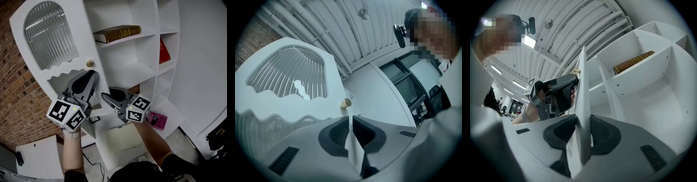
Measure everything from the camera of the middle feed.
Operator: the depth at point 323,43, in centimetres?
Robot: About 63.9 centimetres.
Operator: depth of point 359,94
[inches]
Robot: Roughly 47.3 inches.
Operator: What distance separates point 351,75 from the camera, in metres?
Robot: It's roughly 1.516 metres from the lens.
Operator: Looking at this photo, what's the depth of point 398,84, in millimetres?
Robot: I'd estimate 1211 millimetres.
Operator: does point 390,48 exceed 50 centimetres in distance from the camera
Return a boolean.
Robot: true
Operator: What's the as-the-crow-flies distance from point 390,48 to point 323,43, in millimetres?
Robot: About 1959 millimetres.
